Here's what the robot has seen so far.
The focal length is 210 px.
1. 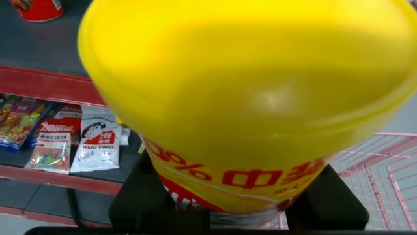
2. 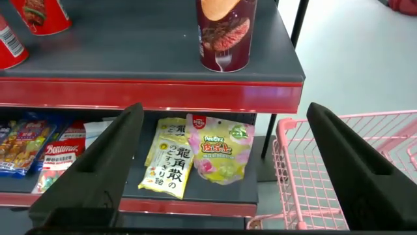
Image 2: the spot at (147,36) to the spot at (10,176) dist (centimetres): 65.1
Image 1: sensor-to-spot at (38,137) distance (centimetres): 66.5
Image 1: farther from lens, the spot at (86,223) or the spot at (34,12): spot at (86,223)
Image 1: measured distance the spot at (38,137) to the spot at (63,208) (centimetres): 43.9
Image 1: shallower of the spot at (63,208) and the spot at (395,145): spot at (395,145)
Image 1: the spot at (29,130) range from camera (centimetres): 66.5
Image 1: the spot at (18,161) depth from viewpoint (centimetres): 62.8
